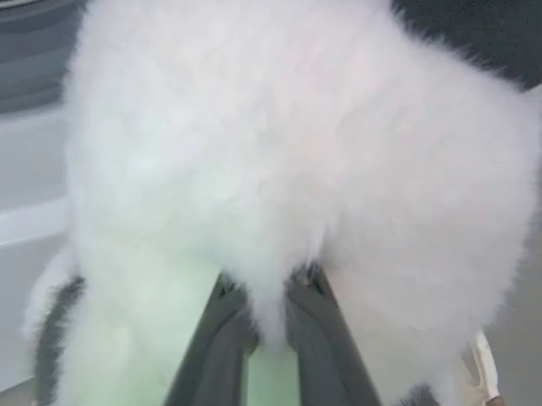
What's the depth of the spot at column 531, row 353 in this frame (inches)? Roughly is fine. Approximately 17 in.
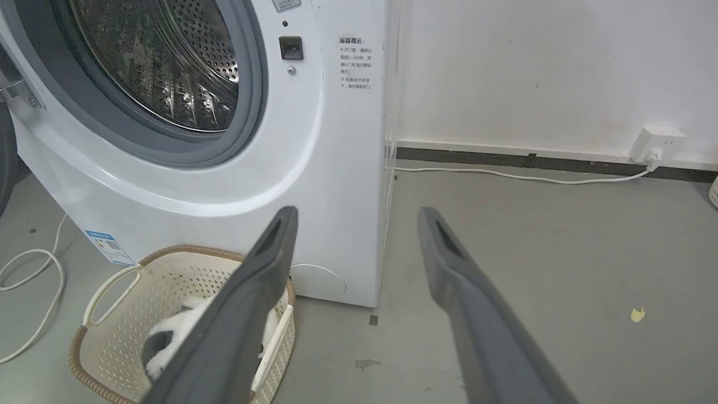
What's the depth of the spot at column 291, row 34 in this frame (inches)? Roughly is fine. Approximately 11 in.
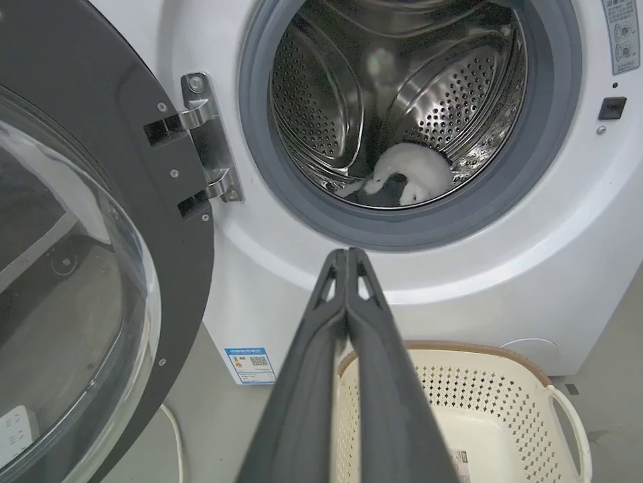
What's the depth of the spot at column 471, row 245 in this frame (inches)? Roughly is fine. Approximately 16 in.
